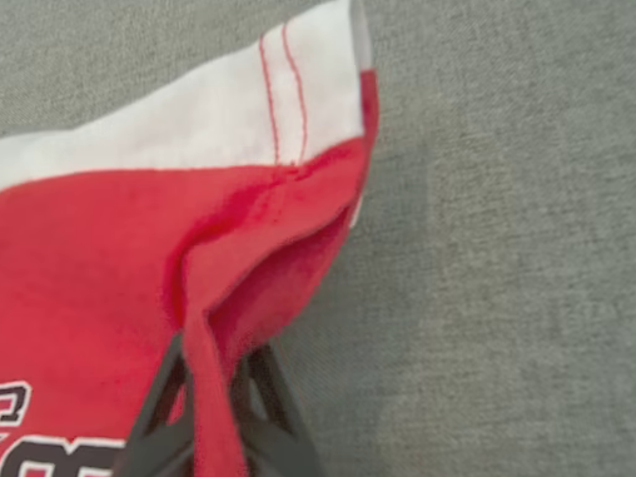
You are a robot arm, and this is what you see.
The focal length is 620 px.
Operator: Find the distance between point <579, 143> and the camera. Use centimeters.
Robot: 13.4 centimeters.
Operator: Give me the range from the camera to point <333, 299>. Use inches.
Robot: 5.2 inches.
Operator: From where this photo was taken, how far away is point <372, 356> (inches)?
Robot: 4.9 inches.
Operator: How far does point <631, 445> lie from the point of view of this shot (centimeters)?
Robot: 10.9 centimeters.
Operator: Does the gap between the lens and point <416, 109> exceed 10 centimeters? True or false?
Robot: True.
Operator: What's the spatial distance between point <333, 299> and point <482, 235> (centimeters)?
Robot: 3.2 centimeters.
